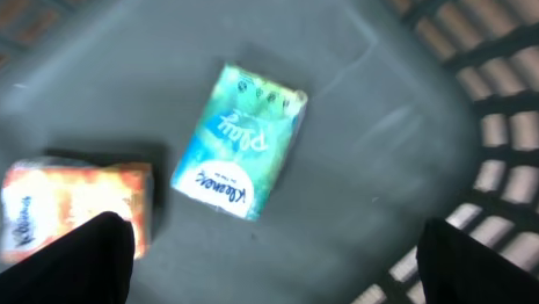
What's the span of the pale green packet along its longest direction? approx. 2.9 inches
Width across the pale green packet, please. approx. 2.0 inches
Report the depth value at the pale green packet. approx. 8.0 inches
